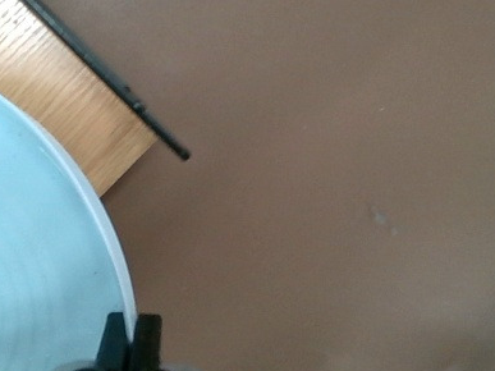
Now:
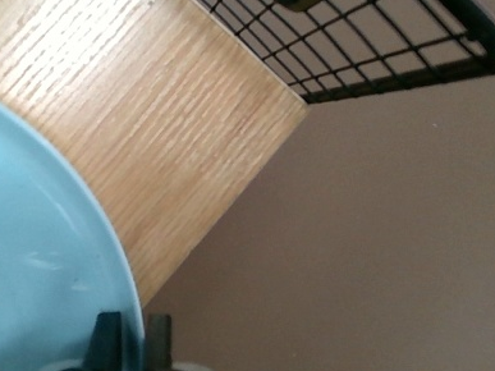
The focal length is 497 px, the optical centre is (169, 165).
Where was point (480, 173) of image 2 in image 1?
[335, 166]
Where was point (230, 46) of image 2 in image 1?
[110, 96]
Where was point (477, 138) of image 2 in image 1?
[336, 140]
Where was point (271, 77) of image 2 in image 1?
[134, 116]
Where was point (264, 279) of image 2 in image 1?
[164, 232]
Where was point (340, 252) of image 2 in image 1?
[224, 216]
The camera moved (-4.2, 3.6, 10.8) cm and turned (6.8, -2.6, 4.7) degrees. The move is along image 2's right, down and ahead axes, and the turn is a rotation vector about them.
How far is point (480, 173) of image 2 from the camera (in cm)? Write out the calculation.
Match in image 1: (335, 166)
Lens distortion: small
With the camera's turn undone = (335, 166) rotated by (-6.8, 2.6, -4.7) degrees = (363, 211)
Disparity in x = 363 − 480 = -117 px
Pixels from centre = 363 − 169 = 194 px
Depth = (focal length × move right − pixels from centre × move ahead) ÷ disparity = (497 × (-4.2) − 194 × 10.8) ÷ (-117) = (-2087.4 − 2095.2) ÷ (-117) = -4182.6 ÷ (-117) = 35.7 cm
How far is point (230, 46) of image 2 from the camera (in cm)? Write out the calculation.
Match in image 1: (110, 96)
Lens distortion: small
With the camera's turn undone = (110, 96) rotated by (-6.8, 2.6, -4.7) degrees = (130, 160)
Disparity in y = 160 − 46 = 114 px
Pixels from centre = 160 − 165 = -5 px
Depth = (focal length × move down − pixels from centre × move ahead) ÷ disparity = (497 × 3.6 − (-5) × 10.8) ÷ 114 = (1789.2 − (-54)) ÷ 114 = 1843.2 ÷ 114 = 16.2 cm
